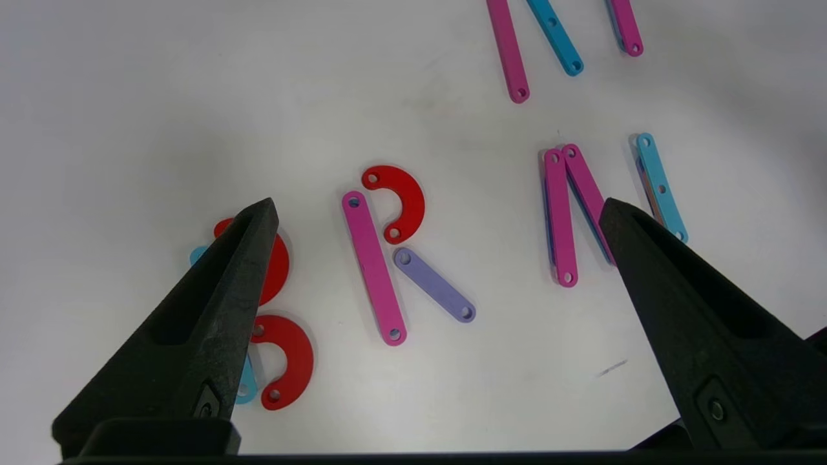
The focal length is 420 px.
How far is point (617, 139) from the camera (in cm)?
42.6
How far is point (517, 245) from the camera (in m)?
0.385
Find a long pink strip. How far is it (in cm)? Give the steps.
Location: (564, 256)
Opposite edges: (552, 149), (567, 287)
Size in the image = sqrt((567 - 552)^2 + (287 - 149)^2) = 139 px
Actual size ≈ 13.1 cm
Distance = focal length * actual size / size in the image = 420 * 13.1 / 139 = 39.6 cm
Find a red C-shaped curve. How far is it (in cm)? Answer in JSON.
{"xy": [386, 176], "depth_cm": 36.0}
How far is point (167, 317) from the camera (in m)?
0.082
